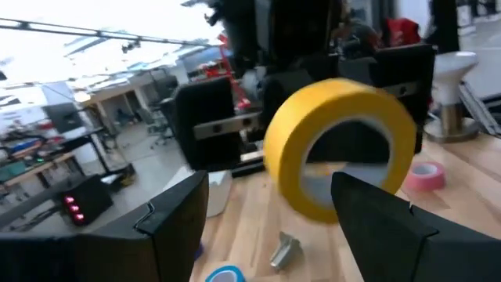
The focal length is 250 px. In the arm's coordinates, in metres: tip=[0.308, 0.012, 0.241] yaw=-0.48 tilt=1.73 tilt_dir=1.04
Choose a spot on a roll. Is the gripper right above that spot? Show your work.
Roll: at (337, 149)
Where the gripper would land: (275, 187)
Offset right in the image ≈ 0.034 m
Offset up in the image ≈ 0.015 m
Image right, in the arm's axes = (cos(yaw), sin(yaw)) = (cos(-0.48), sin(-0.48)) = (0.887, -0.462)
Image up, in the arm's axes = (-sin(yaw), cos(yaw)) = (0.462, 0.887)
Move = offset right × image right + offset up × image up = 0.034 × (0.887, -0.462) + 0.015 × (0.462, 0.887) = (0.037, -0.002) m
New position = tip + move = (0.308, 0.012) + (0.037, -0.002) = (0.345, 0.010) m
Distance to move = √(0.037² + (-0.002)²) = 0.037 m
Lined up (within 0.02 m)? 0.037 ≥ 0.02, so no
